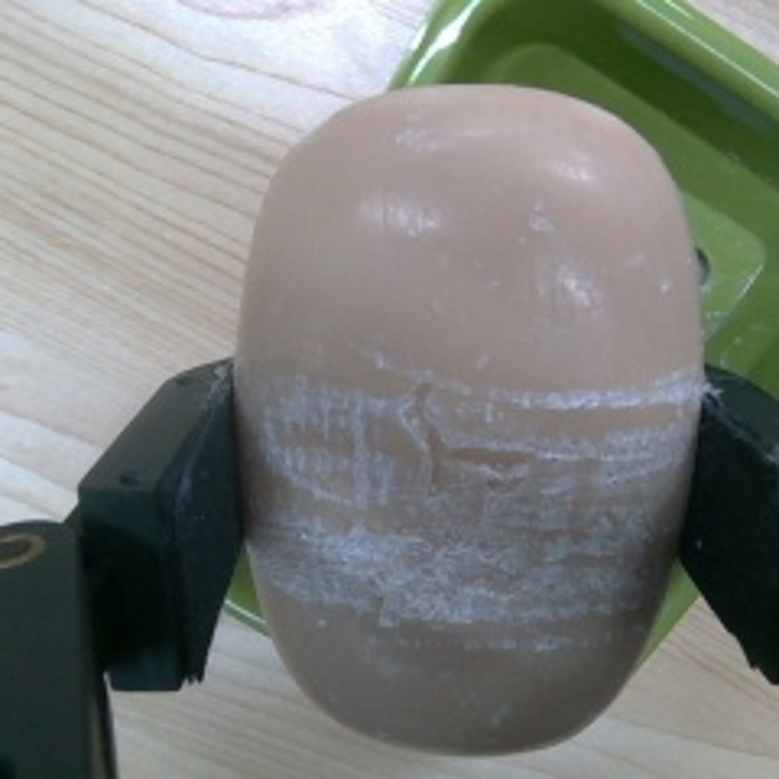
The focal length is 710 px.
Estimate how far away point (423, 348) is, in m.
0.075
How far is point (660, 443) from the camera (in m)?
0.082
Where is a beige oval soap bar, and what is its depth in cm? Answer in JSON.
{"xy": [472, 374], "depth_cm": 7.5}
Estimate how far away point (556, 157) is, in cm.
7.3
